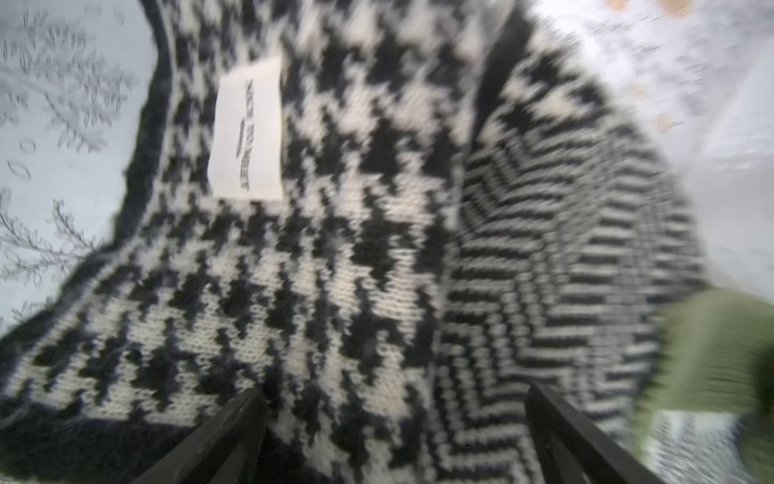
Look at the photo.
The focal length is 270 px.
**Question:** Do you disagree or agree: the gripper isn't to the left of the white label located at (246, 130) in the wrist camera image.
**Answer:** Agree

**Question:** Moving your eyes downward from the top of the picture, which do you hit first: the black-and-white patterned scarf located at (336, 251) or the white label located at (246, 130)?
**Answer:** The white label

